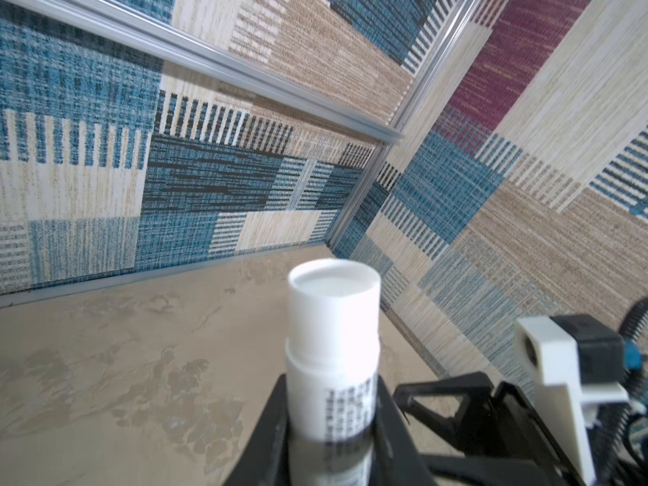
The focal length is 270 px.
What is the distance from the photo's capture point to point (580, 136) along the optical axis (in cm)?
50.1

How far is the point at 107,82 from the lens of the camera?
334mm

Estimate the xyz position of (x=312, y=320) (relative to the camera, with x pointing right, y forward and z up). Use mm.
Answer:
(-3, 63, -17)

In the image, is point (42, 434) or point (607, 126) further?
point (607, 126)

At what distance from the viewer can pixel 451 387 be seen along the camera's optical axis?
0.225 m

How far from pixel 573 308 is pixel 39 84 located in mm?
898

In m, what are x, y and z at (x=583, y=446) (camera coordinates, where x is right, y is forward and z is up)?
(0.154, 0.161, -0.112)

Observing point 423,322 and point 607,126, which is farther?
point 423,322

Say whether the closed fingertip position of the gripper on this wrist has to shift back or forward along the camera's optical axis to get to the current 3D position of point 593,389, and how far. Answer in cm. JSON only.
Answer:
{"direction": "forward", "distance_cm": 6.4}

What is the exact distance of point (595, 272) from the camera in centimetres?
51.2

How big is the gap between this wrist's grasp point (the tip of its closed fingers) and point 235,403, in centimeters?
40.5

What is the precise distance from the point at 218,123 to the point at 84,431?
1.391 feet

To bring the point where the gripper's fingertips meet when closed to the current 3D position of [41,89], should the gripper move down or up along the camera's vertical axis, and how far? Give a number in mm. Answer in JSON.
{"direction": "up", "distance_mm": 207}

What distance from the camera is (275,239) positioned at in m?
0.757

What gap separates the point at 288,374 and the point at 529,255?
26.84 inches

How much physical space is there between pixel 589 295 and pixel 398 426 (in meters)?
0.675

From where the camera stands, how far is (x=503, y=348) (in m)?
0.636

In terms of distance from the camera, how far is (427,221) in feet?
2.371

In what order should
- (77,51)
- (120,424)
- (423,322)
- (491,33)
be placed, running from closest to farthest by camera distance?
(77,51) < (120,424) < (491,33) < (423,322)

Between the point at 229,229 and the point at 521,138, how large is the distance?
0.664 m

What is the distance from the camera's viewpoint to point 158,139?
0.415 meters

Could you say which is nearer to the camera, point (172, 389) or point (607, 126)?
point (172, 389)

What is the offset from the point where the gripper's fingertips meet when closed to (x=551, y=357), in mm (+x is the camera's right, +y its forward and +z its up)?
(133, 64, -15)

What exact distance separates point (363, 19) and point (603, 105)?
46.1 centimetres

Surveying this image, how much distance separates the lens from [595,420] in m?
0.171

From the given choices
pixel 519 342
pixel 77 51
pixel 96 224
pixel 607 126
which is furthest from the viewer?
pixel 607 126

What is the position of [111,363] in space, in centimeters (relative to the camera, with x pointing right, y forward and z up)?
(-29.6, 39.5, -15.7)
